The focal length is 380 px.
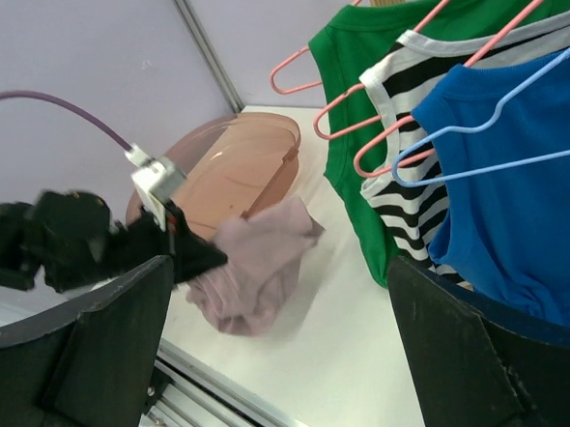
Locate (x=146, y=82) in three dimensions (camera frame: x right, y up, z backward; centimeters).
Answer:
(-35.4, 33.5, -96.0)

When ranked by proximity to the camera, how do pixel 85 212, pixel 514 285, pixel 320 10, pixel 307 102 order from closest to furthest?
1. pixel 85 212
2. pixel 514 285
3. pixel 320 10
4. pixel 307 102

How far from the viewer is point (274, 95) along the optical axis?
1112 mm

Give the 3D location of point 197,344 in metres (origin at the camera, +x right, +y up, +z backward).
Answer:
(-0.161, -0.242, -0.697)

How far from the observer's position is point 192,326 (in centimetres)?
72.8

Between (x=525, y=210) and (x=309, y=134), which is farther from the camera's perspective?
(x=309, y=134)

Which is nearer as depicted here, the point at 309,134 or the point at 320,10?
the point at 320,10

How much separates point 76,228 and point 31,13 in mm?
641

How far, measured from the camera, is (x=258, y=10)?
898 millimetres

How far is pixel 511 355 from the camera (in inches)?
2.72

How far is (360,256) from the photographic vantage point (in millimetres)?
695

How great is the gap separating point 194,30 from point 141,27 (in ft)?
0.523

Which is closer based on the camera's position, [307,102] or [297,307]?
[297,307]

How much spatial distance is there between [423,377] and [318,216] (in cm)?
68.2

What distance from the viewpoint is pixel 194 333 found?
714mm

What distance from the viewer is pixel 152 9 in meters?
0.930

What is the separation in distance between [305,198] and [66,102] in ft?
1.848

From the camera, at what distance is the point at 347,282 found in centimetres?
67.0

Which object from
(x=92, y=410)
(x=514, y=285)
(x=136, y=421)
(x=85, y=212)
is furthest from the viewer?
(x=514, y=285)

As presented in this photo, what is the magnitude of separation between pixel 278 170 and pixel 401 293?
0.669 meters

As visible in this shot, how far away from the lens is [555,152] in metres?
0.320

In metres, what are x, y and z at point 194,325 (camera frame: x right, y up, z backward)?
(-0.174, -0.215, -0.727)

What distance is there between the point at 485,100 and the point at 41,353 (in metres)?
0.309
